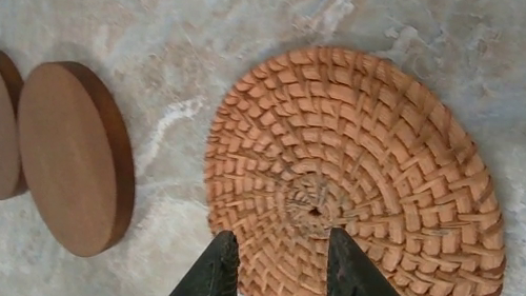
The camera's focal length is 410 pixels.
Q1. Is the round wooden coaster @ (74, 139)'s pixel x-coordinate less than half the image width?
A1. yes

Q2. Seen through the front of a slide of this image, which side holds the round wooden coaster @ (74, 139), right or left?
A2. left

